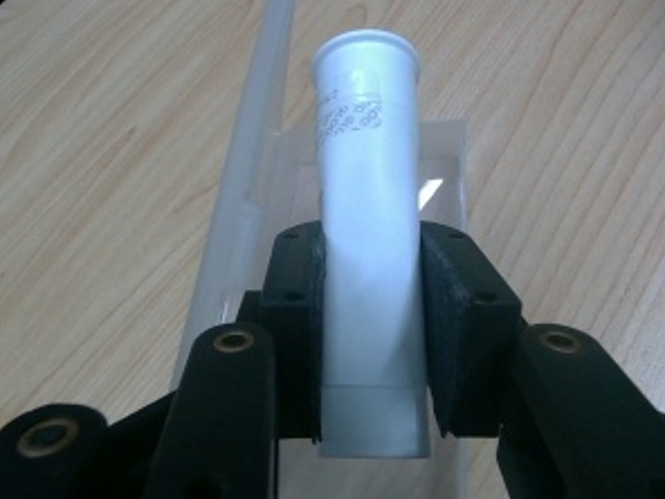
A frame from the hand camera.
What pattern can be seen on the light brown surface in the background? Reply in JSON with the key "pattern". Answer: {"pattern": "wood grain"}
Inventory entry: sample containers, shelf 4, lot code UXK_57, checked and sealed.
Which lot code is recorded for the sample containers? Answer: UXK_57
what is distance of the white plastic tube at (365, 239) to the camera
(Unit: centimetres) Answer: 9.8 cm
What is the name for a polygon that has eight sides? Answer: A polygon with eight sides is called an octagon.
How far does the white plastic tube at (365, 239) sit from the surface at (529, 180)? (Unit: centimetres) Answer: 11.0 cm
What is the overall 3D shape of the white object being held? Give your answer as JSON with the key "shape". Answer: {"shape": "cylinder"}
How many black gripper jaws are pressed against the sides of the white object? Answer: Two jaws
